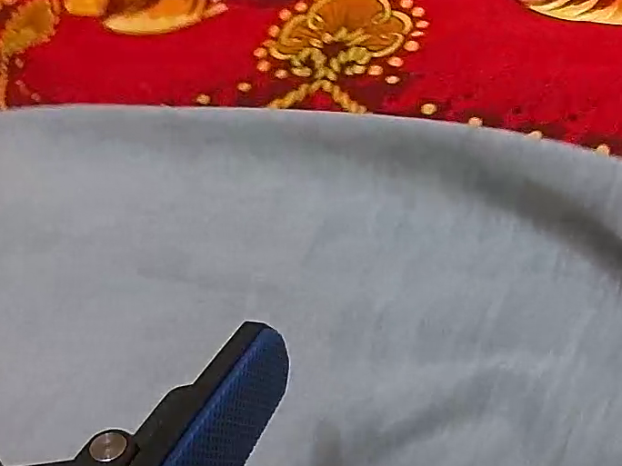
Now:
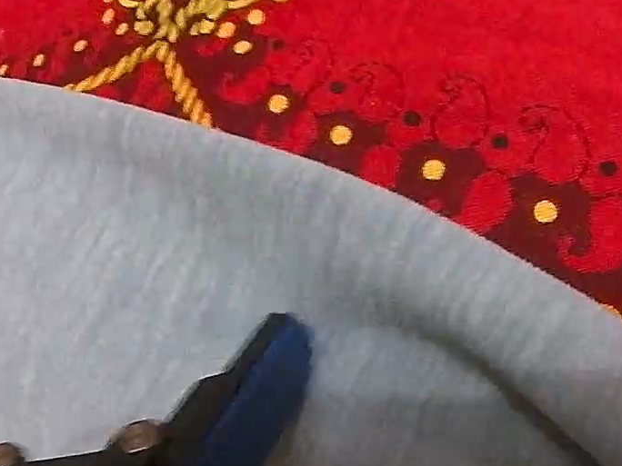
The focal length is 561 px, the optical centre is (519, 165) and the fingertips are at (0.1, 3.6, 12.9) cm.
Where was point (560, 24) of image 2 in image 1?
[595, 52]
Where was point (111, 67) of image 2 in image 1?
[281, 98]
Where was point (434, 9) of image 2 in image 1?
[519, 50]
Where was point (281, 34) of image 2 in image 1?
[419, 70]
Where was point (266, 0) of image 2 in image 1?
[401, 51]
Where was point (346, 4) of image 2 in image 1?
[459, 50]
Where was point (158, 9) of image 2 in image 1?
[313, 59]
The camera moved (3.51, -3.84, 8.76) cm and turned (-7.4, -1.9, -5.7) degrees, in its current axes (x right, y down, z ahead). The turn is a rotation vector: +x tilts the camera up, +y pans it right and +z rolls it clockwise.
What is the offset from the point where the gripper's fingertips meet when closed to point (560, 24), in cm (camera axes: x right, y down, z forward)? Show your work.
In image 1: (595, 52)
Lens distortion: small
With the camera's turn undone = (595, 52) rotated by (7.4, 1.9, 5.7) degrees = (632, -17)
Parallax in x = 632 - 560 = 72 px
Pixels from centre = 632 - 519 = 113 px
Depth = (focal length * move right - pixels from centre * move ahead) / parallax = (561 * 3.51 - 113 * 8.76) / 72 = (1969.11 - 989.88) / 72 = 979.23 / 72 = 13.6 cm
Right of the camera = (x - centre x) * depth / focal length = (560 - 519) * 13.6 / 561 = 1.0 cm
Down from the camera = (y - centre y) * depth / focal length = (24 - 165) * 13.6 / 561 = -3.4 cm
Offset = (right, down, depth) - fingertips = (1.0, -3.4, 13.6) - (0.1, 3.6, 12.9) = (0.9, -7.0, 0.7) cm
Would closing now pinch that exact spot? no
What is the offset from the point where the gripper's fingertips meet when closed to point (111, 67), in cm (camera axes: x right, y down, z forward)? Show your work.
In image 1: (281, 98)
Lens distortion: too large to triangulate
Depth by eye ≈ 13.8 cm
Right of the camera ≈ -12.7 cm
Down from the camera ≈ -3.0 cm
Offset = (right, down, depth) - fingertips = (-12.7, -3.0, 13.8) - (0.1, 3.6, 12.9) = (-12.8, -6.6, 0.9) cm
Would closing now pinch that exact spot? no
